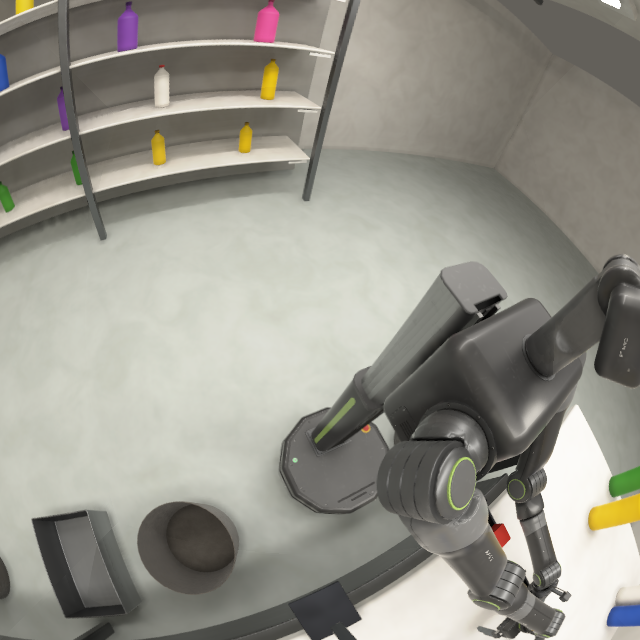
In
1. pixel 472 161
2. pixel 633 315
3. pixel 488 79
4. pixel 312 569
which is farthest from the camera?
pixel 472 161

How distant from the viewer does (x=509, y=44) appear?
2785mm

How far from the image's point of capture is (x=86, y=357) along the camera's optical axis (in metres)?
1.46

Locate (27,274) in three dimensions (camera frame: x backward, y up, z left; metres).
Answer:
(-1.648, 0.386, 2.482)

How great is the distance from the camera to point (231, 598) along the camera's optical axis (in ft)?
3.09

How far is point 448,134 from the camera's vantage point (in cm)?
430.4

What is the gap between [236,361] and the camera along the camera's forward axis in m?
1.70

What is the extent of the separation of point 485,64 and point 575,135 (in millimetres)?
2394

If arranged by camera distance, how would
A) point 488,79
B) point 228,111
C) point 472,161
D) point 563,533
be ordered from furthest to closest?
1. point 472,161
2. point 488,79
3. point 228,111
4. point 563,533

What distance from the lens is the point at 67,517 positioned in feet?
2.86

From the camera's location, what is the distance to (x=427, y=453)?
0.29 meters

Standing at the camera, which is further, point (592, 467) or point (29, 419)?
point (29, 419)

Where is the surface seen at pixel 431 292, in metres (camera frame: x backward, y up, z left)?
(-0.465, 0.045, -0.183)

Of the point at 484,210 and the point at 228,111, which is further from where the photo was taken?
the point at 484,210

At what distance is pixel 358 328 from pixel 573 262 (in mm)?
4690

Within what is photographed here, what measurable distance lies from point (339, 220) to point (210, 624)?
314.4cm

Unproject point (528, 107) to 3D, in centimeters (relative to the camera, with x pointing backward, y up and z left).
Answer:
(-414.5, 456.5, -447.9)

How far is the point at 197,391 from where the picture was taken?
5.063 feet

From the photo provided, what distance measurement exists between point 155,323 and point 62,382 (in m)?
0.75

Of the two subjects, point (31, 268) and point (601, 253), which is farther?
point (601, 253)

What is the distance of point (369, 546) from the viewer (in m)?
1.23

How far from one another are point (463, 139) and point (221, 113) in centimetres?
460.1

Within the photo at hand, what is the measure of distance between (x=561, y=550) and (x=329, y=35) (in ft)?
14.70
